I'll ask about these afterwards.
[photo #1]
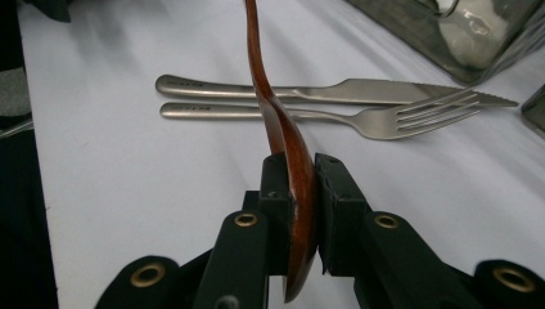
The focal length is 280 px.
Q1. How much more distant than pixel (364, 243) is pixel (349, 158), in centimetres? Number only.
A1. 9.6

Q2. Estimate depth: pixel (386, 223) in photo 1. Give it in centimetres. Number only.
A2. 6.8

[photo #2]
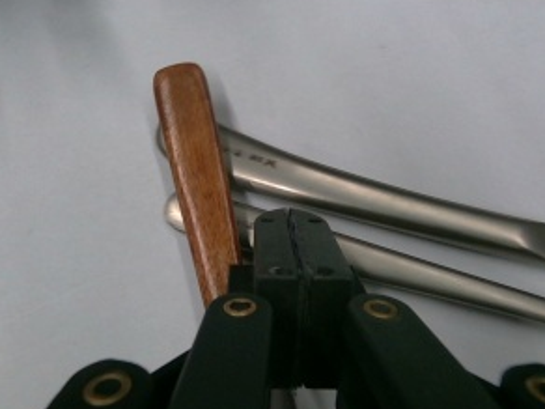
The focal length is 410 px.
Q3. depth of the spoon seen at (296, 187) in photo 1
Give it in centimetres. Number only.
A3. 8.0

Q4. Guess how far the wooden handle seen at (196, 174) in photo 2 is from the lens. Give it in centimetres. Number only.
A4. 9.2

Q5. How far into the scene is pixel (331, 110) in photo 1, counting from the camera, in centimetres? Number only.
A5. 17.9

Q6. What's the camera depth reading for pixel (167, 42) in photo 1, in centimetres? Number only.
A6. 23.6

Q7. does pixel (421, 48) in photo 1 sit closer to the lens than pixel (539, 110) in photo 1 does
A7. No

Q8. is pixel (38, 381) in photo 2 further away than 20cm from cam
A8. No

